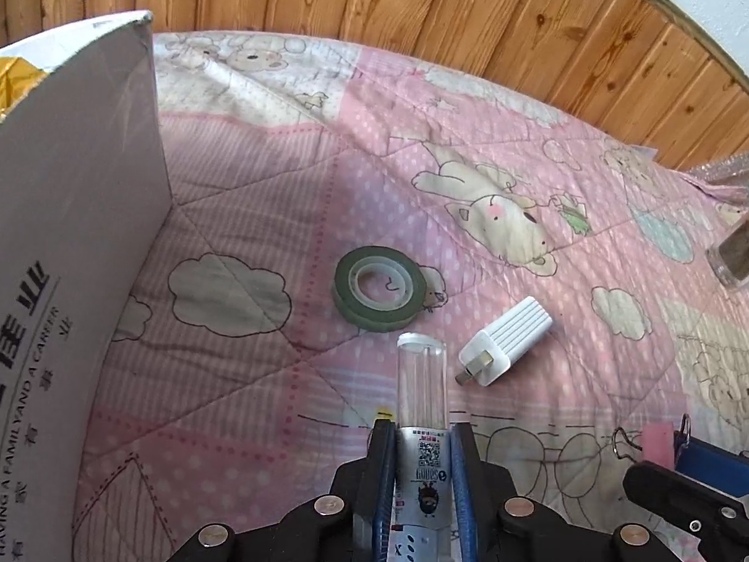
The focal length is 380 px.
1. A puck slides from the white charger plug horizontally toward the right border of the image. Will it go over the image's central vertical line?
no
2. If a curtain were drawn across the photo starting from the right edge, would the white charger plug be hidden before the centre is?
yes
